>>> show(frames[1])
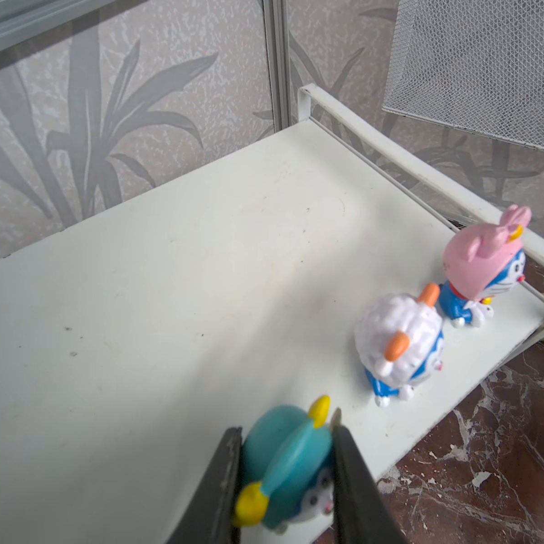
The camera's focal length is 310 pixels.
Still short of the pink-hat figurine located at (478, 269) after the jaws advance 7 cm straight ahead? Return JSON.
{"value": false}
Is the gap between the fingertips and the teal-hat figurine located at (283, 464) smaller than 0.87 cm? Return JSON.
{"value": false}
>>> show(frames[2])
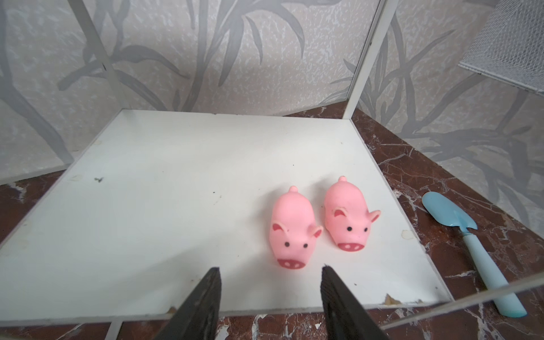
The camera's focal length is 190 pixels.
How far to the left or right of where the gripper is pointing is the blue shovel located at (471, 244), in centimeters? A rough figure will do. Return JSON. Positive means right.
{"right_cm": 33}
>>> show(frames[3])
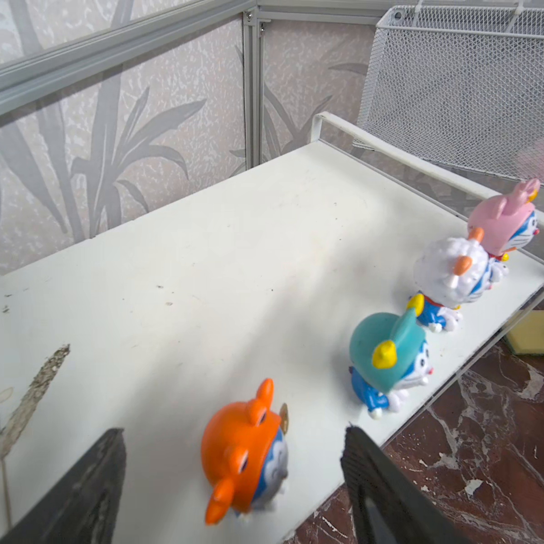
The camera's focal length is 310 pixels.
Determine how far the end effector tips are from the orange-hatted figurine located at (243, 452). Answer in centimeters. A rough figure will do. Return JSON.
{"value_cm": 1}
